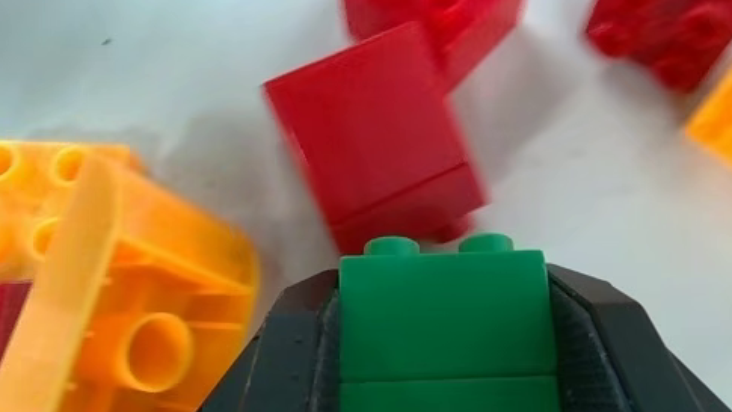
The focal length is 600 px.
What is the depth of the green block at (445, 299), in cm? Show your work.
Real size ≈ 1.9 cm
Edge pixels: (444, 253), (448, 377)
Size in pixels = √((448 - 444)² + (377 - 253)²) = 124 px
Depth = focal length · real size / size in pixels = 600 · 1.9 / 124 = 9.2 cm
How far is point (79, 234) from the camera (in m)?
0.094
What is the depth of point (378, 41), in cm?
11.7
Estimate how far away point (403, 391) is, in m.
0.086
